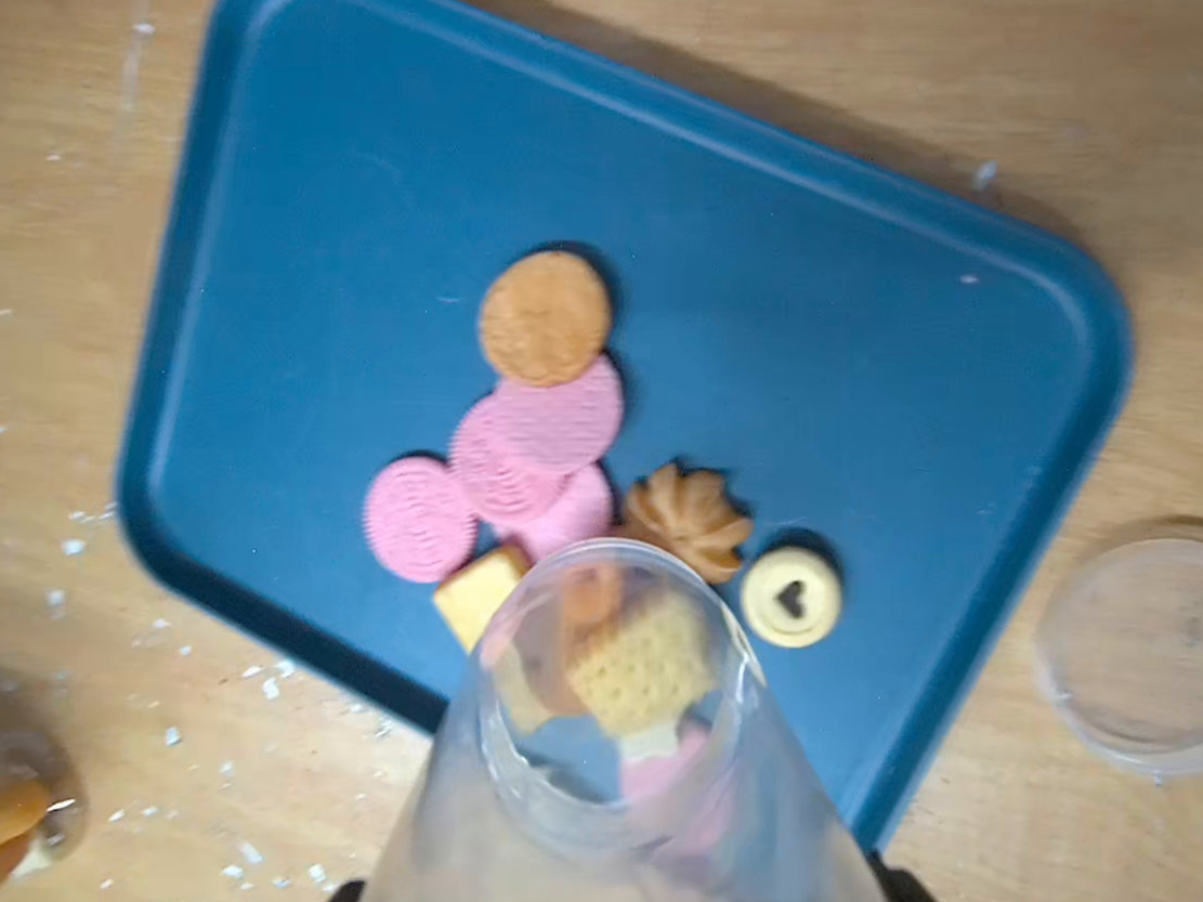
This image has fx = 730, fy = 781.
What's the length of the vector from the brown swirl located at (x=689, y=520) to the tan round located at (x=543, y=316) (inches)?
Around 3.0 in.
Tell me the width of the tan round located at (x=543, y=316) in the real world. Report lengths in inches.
Around 1.7 in.
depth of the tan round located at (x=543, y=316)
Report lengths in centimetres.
Around 23.5 cm.
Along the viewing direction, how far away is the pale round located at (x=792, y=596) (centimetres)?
Around 23.4 cm.
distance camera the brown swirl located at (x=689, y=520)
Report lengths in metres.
Around 0.234 m.
